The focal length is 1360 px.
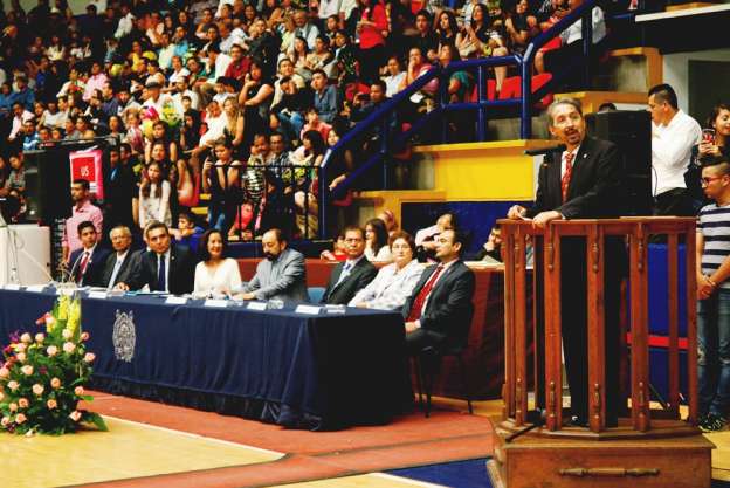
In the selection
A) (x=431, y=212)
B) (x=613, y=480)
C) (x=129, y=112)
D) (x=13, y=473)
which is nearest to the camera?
(x=613, y=480)

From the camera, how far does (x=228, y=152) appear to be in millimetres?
14516

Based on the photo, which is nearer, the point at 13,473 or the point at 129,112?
the point at 13,473

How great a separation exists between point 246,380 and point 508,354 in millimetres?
3250

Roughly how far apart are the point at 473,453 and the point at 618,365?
5.63ft

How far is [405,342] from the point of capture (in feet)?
29.4

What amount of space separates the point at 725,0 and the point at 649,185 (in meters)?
4.67

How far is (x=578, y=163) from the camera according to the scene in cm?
612

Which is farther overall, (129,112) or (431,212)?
(129,112)

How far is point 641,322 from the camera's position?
5.93 meters

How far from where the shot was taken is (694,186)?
9.88 metres

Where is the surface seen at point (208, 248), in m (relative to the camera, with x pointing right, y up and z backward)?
(-1.28, -0.04, -11.09)

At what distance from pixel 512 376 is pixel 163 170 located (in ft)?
30.6

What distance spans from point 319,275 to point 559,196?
19.4 ft

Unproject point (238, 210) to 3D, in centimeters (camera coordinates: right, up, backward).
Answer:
(-132, 35, -1412)

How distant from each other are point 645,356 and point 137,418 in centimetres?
435

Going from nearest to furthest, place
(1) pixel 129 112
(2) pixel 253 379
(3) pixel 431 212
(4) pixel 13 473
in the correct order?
(4) pixel 13 473 < (2) pixel 253 379 < (3) pixel 431 212 < (1) pixel 129 112

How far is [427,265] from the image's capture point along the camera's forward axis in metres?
9.84

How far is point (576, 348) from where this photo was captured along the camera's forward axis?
6.00 m

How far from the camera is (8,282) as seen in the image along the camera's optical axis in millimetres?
13086

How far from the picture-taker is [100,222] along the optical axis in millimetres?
14523

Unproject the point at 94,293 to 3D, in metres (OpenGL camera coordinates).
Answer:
(-2.17, -0.39, -10.86)
